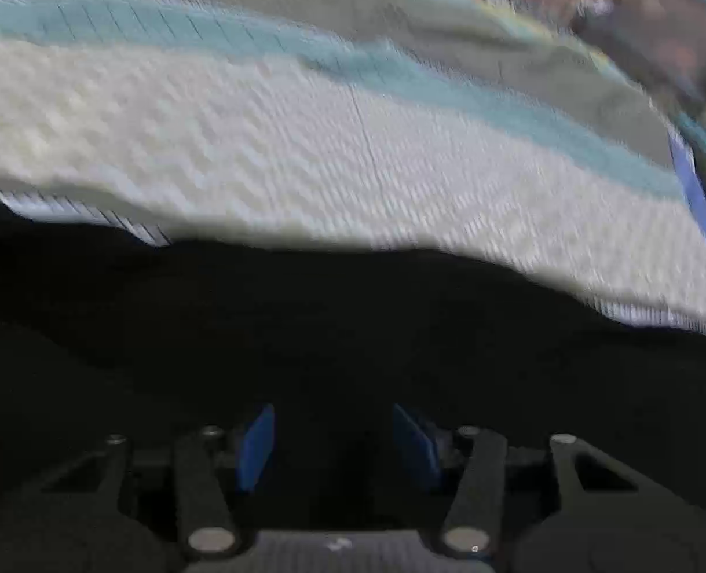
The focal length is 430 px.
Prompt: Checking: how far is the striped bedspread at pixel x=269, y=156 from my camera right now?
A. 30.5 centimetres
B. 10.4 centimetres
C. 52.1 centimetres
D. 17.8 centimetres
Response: A

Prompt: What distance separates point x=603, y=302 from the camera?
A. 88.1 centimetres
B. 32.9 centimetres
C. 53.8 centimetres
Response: B

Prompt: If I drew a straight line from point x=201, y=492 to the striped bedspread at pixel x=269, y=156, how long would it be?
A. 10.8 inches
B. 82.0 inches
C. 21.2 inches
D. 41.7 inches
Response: A

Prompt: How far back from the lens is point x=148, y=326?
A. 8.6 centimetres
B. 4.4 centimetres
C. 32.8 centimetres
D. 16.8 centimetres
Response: D

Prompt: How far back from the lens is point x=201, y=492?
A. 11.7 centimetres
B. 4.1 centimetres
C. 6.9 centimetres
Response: C

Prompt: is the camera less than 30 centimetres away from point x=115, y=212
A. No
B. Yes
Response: B

